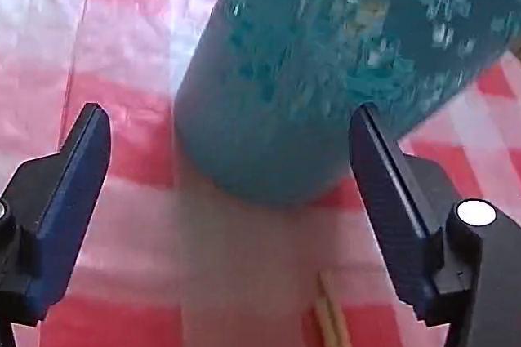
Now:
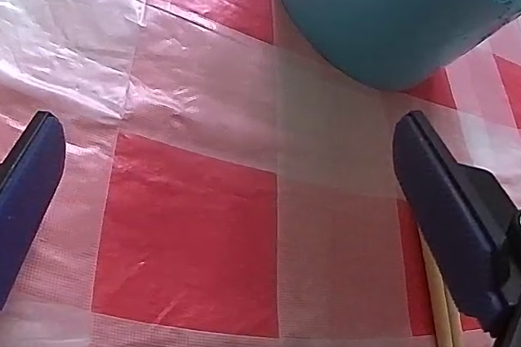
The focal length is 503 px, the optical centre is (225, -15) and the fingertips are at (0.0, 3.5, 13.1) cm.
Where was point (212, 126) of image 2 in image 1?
[122, 273]
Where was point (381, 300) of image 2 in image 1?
out of view
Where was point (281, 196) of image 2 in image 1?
[186, 323]
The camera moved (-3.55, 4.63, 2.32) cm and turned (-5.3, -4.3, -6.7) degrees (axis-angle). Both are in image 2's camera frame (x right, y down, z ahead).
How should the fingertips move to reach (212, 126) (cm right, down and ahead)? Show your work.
In image 1: (122, 273)
Lens distortion: too large to triangulate
Depth by eye ≈ 16.1 cm
Right of the camera ≈ -0.4 cm
Down from the camera ≈ 4.7 cm
Offset = (right, down, depth) - fingertips = (-0.4, 4.7, 16.1) - (0.0, 3.5, 13.1) = (-0.4, 1.2, 3.0) cm
Between the fingers? no
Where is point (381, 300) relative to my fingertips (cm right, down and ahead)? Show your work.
In image 1: out of view, so can't triangulate
Depth by eye ≈ 14.1 cm
Right of the camera ≈ 5.3 cm
Down from the camera ≈ 10.7 cm
Offset = (right, down, depth) - fingertips = (5.3, 10.7, 14.1) - (0.0, 3.5, 13.1) = (5.3, 7.2, 1.0) cm
Between the fingers? no
